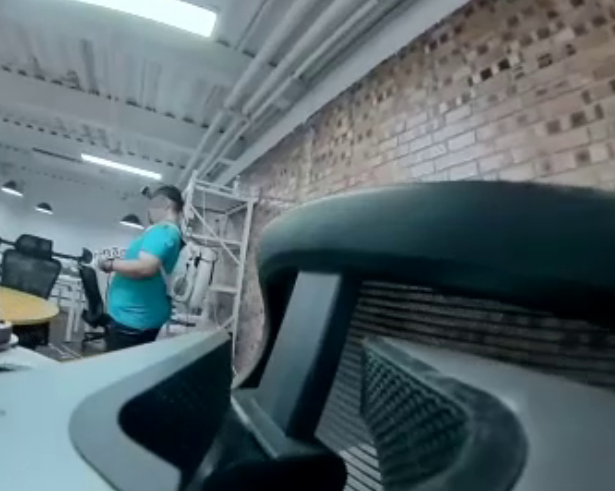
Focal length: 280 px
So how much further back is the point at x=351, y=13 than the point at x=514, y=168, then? Approximately 0.54 m
